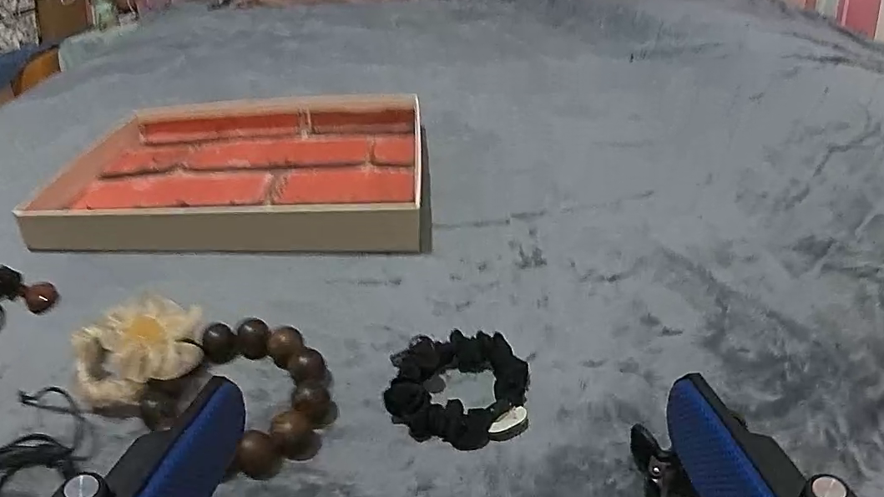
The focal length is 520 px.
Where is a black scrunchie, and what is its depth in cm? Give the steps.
Location: (411, 407)
Edges: (397, 374), (524, 400)
Apparent size = √((524 − 397)² + (400 − 374)²) = 130 px
Real size ≈ 6.1 cm
Distance = focal length × real size / apparent size = 520 × 6.1 / 130 = 24.4 cm
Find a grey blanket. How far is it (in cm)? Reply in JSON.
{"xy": [675, 173], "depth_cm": 44.9}
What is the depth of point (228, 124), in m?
0.52
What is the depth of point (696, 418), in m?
0.10
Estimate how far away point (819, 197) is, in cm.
35.8
